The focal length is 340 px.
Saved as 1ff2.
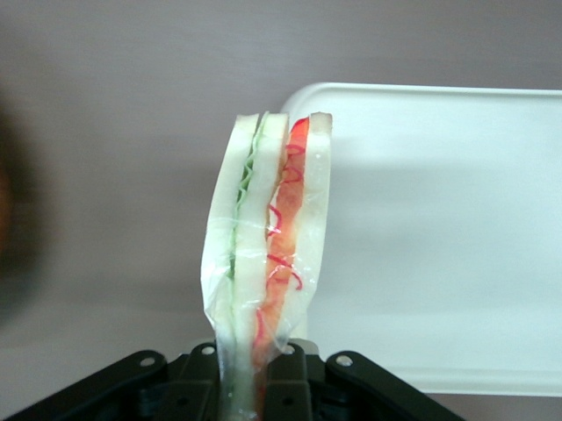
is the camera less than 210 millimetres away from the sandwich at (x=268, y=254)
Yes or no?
Yes

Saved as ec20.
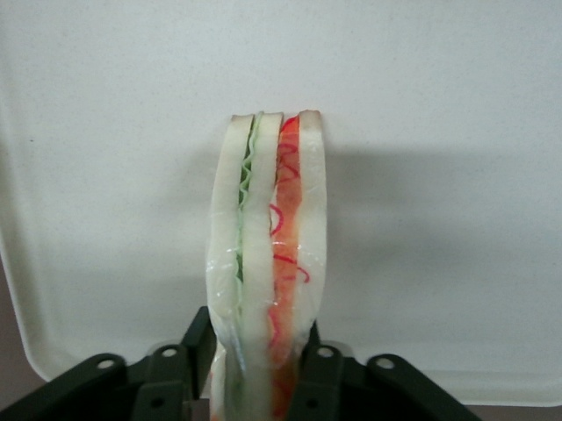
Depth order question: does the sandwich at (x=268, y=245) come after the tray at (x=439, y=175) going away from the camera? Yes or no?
No

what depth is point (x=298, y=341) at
It's roughly 125 millimetres from the lens.

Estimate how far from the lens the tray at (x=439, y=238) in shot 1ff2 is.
The tray at (x=439, y=238) in shot 1ff2 sits about 283 millimetres away.

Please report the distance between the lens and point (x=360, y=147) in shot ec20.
Looks like 185 millimetres.

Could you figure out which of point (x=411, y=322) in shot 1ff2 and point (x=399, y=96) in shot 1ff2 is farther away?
Point (x=411, y=322) in shot 1ff2 sits farther back.

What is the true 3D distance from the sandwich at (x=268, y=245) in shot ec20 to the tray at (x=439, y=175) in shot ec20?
It comes to 114 millimetres.

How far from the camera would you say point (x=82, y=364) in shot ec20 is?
Its depth is about 108 millimetres.

